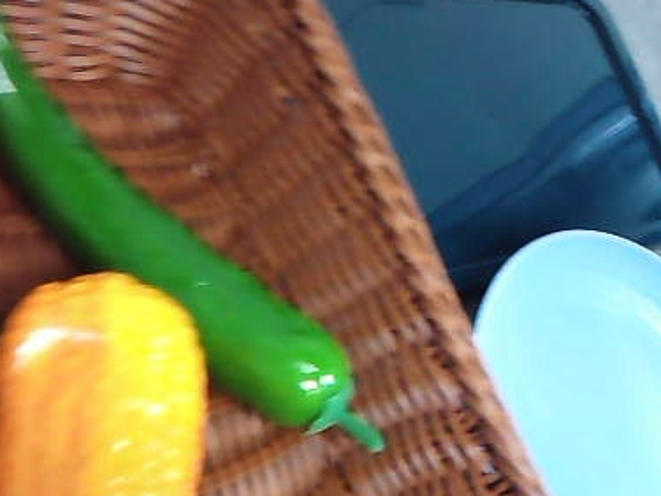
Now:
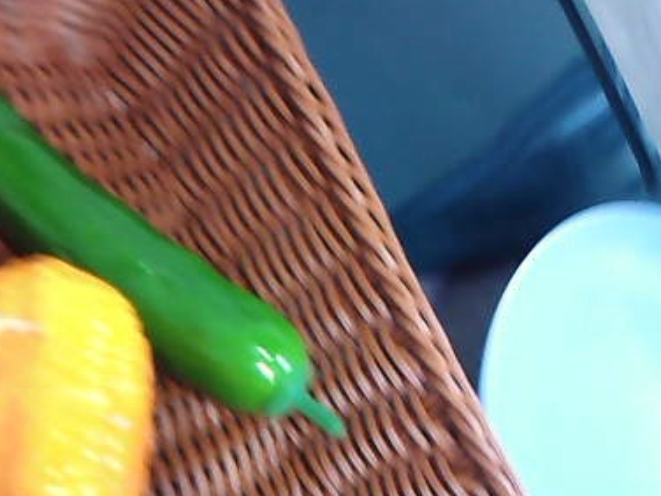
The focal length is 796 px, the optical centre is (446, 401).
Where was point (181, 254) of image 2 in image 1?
[232, 270]
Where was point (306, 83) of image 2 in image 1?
[356, 107]
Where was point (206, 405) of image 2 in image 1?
[252, 419]
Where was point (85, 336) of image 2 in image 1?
[146, 350]
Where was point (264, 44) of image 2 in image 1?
[316, 70]
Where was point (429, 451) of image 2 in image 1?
[464, 468]
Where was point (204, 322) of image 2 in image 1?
[254, 338]
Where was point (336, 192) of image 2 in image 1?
[381, 213]
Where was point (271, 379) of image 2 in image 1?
[314, 394]
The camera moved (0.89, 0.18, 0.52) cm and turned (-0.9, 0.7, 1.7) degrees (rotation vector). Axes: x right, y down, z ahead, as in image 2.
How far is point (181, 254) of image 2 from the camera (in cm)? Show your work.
Same point in image 1: (232, 270)
Lens distortion: small
Corrected for the turn = (232, 270) rotated by (0.9, -0.7, -1.7) degrees = (217, 263)
Parallax in x = 217 − 181 = 36 px
Pixels from centre = 217 − 446 = -229 px
Depth = (focal length × move right − pixels from centre × move ahead) / parallax = (796 × 0.89 − (-229) × 0.52) / 36 = (708.44 − (-119.08)) / 36 = 827.52 / 36 = 23.0 cm
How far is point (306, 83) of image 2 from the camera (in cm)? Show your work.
Same point in image 1: (356, 107)
Lens distortion: small
Corrected for the turn = (356, 107) rotated by (0.9, -0.7, -1.7) degrees = (337, 95)
Parallax in x = 337 − 306 = 31 px
Pixels from centre = 337 − 446 = -109 px
Depth = (focal length × move right − pixels from centre × move ahead) / parallax = (796 × 0.89 − (-109) × 0.52) / 31 = (708.44 − (-56.68)) / 31 = 765.12 / 31 = 24.7 cm
